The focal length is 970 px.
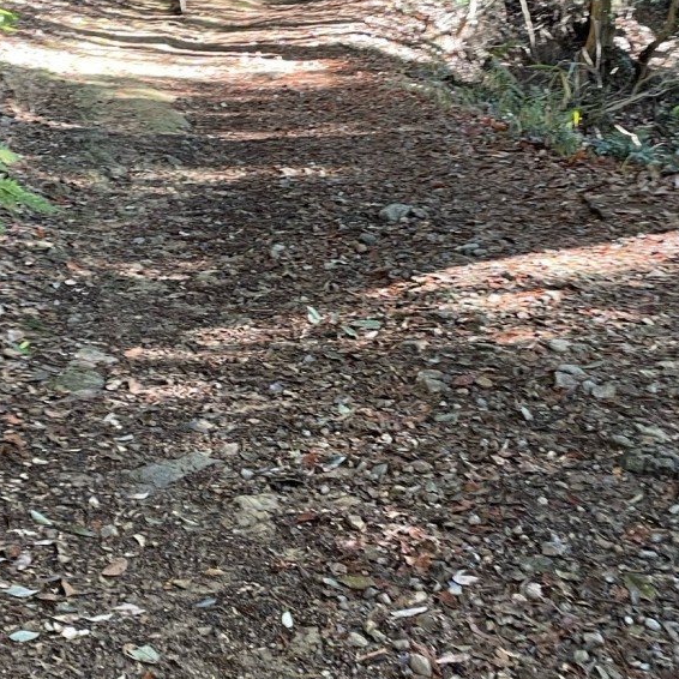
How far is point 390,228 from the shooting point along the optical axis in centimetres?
659

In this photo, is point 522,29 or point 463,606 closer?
point 463,606

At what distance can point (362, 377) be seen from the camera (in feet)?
15.9

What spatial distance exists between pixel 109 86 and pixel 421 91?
310 centimetres

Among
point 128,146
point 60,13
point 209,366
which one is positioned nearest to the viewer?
point 209,366

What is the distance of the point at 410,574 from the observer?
356 cm

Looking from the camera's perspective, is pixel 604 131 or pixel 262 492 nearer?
pixel 262 492

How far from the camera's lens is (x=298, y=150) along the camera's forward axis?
8182mm

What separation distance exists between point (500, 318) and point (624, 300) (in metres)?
0.77

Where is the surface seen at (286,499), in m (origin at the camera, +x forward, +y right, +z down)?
(3.96, -0.22, 0.65)

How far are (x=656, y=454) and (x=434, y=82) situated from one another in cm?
705

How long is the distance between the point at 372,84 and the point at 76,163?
3744mm

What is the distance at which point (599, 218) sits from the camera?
6.83 m

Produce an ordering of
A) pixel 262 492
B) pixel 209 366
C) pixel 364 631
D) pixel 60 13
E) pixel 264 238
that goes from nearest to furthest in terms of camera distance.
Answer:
pixel 364 631
pixel 262 492
pixel 209 366
pixel 264 238
pixel 60 13

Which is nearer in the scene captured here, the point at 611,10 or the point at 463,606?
the point at 463,606

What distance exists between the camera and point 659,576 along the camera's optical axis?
138 inches

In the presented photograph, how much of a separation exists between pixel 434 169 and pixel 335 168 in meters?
0.78

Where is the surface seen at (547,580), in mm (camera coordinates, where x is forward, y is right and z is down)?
(3515, 730, 848)

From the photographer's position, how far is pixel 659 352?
4.96m

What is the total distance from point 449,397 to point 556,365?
601 mm

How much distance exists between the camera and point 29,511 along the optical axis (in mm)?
3645

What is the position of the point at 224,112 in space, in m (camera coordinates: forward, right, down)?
(9.18, -1.09, -2.17)

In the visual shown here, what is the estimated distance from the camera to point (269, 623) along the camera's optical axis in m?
3.32
